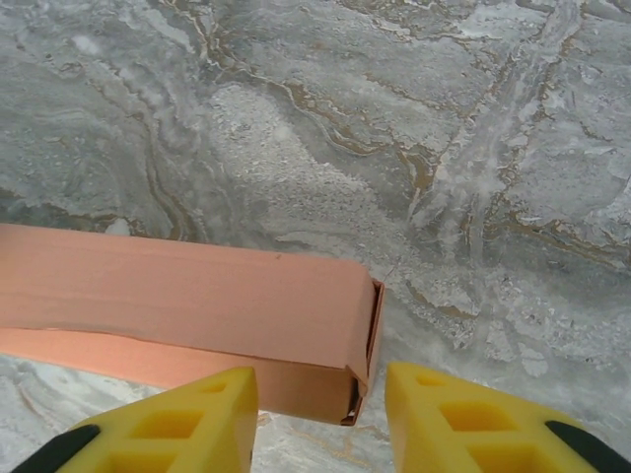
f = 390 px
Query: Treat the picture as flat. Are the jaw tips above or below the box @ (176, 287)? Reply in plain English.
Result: The jaw tips appear below the box @ (176, 287) in the picture.
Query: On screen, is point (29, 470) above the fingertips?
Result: No.
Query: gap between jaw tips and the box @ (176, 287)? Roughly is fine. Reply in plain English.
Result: 54 mm, roughly.
